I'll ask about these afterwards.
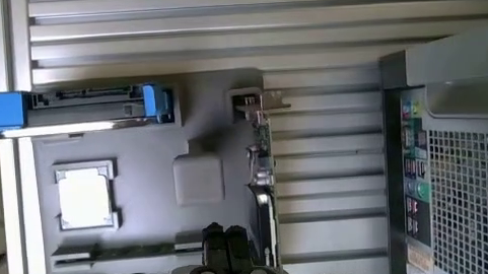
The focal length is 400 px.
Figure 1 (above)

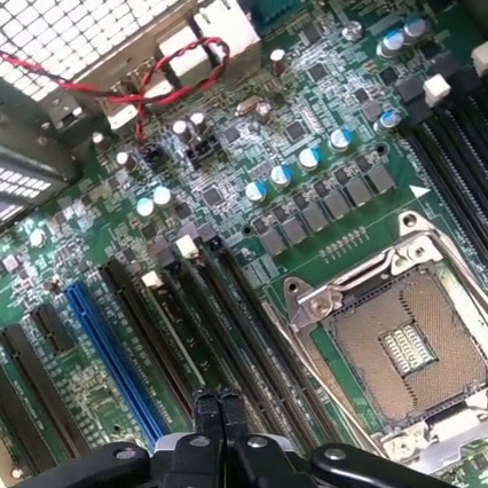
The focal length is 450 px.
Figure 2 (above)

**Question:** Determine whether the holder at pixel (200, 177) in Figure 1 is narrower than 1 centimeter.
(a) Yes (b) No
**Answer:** (b)

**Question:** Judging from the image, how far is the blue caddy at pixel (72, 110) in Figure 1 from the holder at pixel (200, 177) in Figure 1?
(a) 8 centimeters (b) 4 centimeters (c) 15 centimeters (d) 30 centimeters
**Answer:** (a)

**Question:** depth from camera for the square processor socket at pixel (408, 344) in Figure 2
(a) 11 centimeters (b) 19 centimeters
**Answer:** (b)

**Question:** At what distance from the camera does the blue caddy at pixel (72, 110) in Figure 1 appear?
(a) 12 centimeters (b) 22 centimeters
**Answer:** (b)

